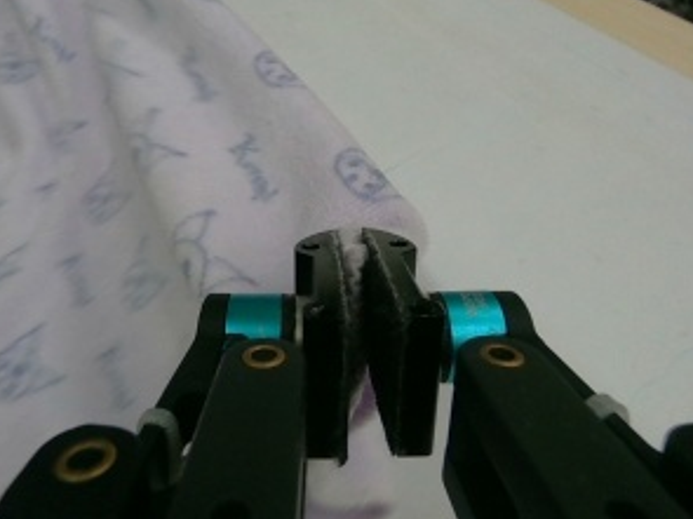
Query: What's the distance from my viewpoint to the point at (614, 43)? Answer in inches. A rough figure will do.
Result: 12 inches
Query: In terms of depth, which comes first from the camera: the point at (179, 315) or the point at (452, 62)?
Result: the point at (179, 315)
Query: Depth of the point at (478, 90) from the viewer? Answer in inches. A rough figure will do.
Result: 11 inches
